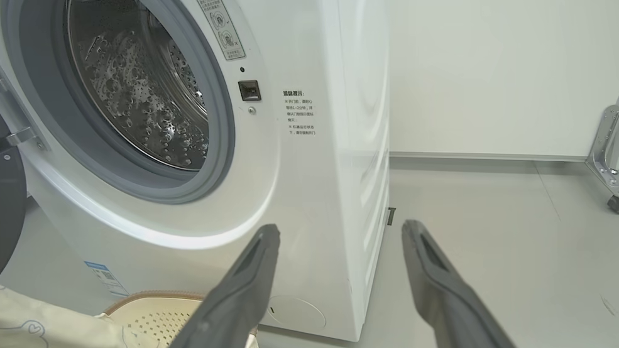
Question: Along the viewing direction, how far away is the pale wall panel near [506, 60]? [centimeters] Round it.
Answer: 77 centimeters

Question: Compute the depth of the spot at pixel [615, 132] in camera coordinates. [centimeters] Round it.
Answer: 77 centimeters

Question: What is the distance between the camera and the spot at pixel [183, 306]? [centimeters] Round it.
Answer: 54 centimeters

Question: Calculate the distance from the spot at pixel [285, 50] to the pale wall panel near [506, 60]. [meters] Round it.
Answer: 0.73 meters

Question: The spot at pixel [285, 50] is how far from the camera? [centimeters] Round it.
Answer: 29 centimeters

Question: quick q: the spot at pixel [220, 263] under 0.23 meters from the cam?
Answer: nope

